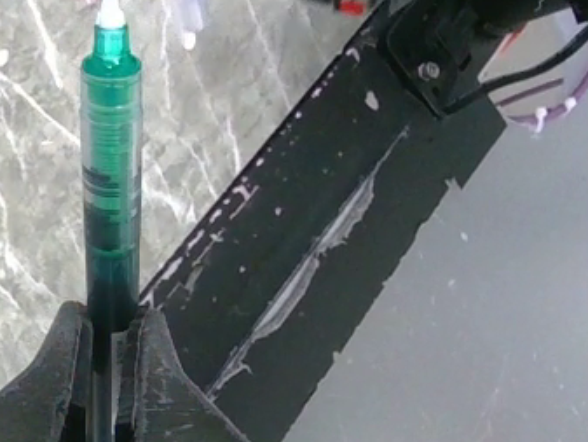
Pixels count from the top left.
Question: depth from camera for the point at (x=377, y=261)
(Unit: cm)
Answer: 47.7

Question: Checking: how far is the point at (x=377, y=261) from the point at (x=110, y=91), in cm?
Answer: 37.8

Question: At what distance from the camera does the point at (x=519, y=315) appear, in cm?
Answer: 55.0

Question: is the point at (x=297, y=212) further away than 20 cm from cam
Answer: yes

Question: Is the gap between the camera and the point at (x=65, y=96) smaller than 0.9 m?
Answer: yes

